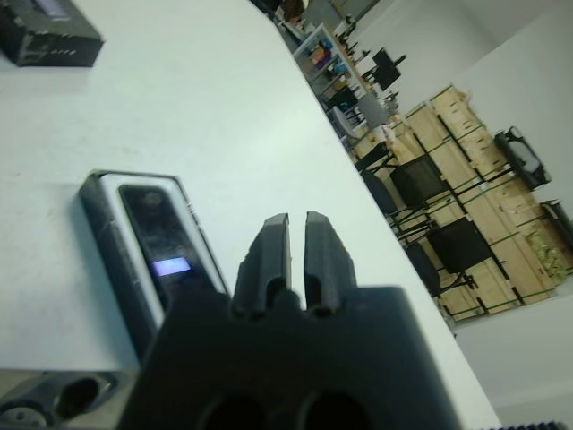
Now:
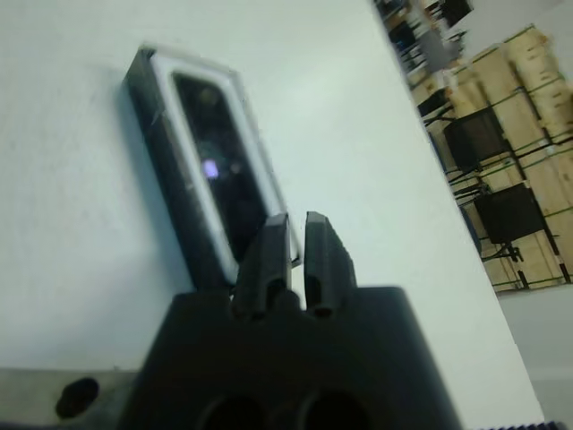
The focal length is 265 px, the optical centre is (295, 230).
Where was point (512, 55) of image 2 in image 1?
[438, 109]
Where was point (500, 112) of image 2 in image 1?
[436, 157]
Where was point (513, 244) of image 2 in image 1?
[467, 272]
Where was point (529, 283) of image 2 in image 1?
[488, 308]
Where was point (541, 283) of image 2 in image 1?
[498, 307]
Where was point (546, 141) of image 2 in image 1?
[479, 180]
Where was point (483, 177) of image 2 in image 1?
[430, 214]
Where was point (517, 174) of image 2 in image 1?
[458, 209]
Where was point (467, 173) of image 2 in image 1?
[416, 211]
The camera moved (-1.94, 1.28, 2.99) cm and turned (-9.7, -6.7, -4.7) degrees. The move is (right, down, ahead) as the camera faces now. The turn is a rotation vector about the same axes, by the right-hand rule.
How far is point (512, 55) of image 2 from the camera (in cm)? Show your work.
In image 1: (438, 109)
Lens distortion: too large to triangulate
Estimated depth ~ 224.5 cm
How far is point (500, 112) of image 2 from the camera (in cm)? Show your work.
In image 1: (436, 157)
Lens distortion: small
Without the rotation = (436, 157) rotated by (9.7, 6.7, 4.7) degrees = (498, 113)
Shift in x = 498 - 500 = -2 px, too small to triangulate
Estimated depth ~ 230.5 cm
